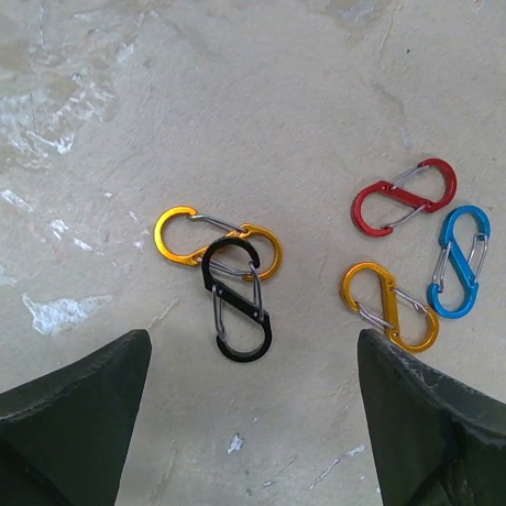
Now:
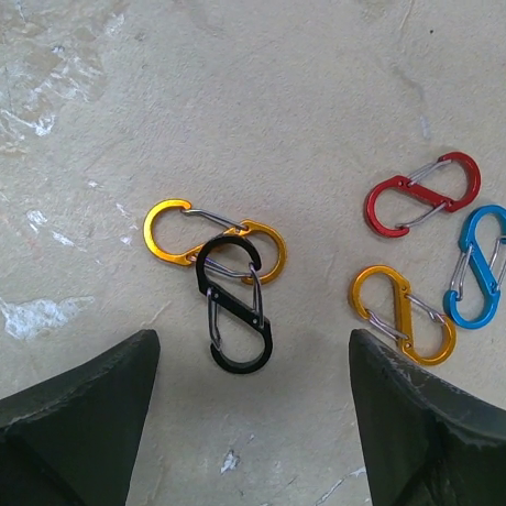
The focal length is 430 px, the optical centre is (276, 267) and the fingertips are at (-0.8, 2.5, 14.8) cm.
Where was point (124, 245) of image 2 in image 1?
[137, 249]
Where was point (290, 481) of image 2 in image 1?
[291, 460]
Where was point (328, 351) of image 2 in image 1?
[323, 341]
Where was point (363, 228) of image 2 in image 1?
[351, 228]
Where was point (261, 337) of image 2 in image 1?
[261, 328]
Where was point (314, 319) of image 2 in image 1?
[309, 312]
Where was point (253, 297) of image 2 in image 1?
[253, 293]
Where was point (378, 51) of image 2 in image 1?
[361, 69]
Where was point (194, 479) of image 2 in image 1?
[203, 459]
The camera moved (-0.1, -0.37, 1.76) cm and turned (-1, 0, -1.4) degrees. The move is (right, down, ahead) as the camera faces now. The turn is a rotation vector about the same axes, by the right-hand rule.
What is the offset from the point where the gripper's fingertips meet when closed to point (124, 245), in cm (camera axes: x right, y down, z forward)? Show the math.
Match in image 1: (137, 249)
Lens distortion: small
With the camera's turn undone = (137, 249) rotated by (1, 0, 1.4) degrees = (137, 238)
Shift in x = 137 − 124 = 13 px
Pixels from centre = 137 − 276 = -139 px
Depth = (focal length × move right − pixels from centre × move ahead) ÷ shift = (430 × (-0.1) − (-139) × 1.76) ÷ 13 = (-43 − (-244.64)) ÷ 13 = 201.64 ÷ 13 = 15.5 cm
Right of the camera = (x − centre x) × depth ÷ focal length = (124 − 276) × 15.5 ÷ 430 = -5.5 cm
Down from the camera = (y − centre y) × depth ÷ focal length = (245 − 267) × 15.5 ÷ 430 = -0.8 cm
From the fingertips = (right, down, depth) − fingertips = (-5.5, -0.8, 15.5) − (-0.8, 2.5, 14.8) = (-4.7, -3.3, 0.7) cm
Would closing now pinch that exact spot? no
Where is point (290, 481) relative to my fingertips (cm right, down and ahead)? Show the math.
Match in image 1: (291, 460)
Lens distortion: small
With the camera's turn undone = (291, 460) rotated by (1, 0, 1.4) degrees = (286, 451)
Shift in y = 451 − 481 = -30 px
Pixels from centre = 451 − 267 = 184 px
Depth = (focal length × move down − pixels from centre × move ahead) ÷ shift = (430 × (-0.37) − 184 × 1.76) ÷ (-30) = (-159.1 − 323.84) ÷ (-30) = -482.94 ÷ (-30) = 16.1 cm
Right of the camera = (x − centre x) × depth ÷ focal length = (290 − 276) × 16.1 ÷ 430 = 0.5 cm
Down from the camera = (y − centre y) × depth ÷ focal length = (481 − 267) × 16.1 ÷ 430 = 8.0 cm
From the fingertips = (right, down, depth) − fingertips = (0.5, 8.0, 16.1) − (-0.8, 2.5, 14.8) = (1.3, 5.5, 1.3) cm
Would closing now pinch that exact spot? no
